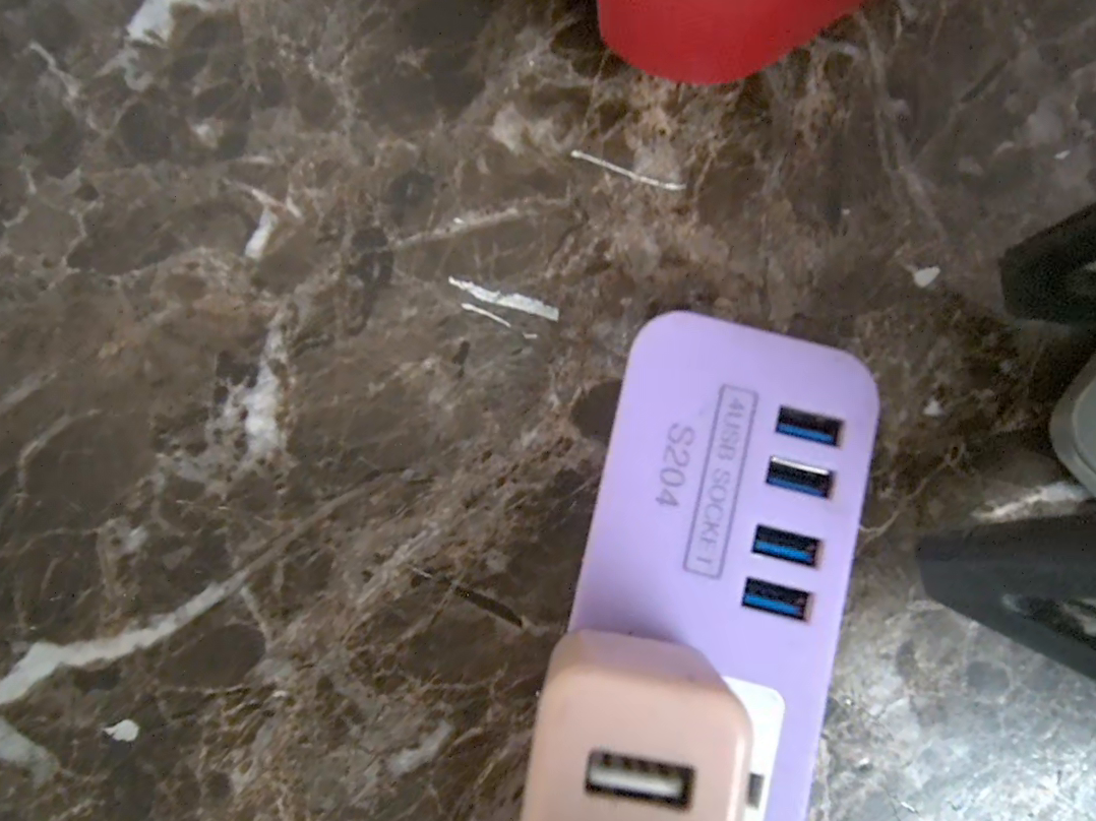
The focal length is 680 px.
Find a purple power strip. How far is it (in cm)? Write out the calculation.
Location: (621, 538)
Edges: (581, 573), (839, 620)
Span in pixels = √((839 − 581)² + (620 − 573)²) = 262 px
Actual span ≈ 4.9 cm
Depth = focal length × actual span / span in pixels = 680 × 4.9 / 262 = 12.7 cm
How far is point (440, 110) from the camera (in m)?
0.161
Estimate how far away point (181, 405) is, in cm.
15.0
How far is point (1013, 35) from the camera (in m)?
0.178
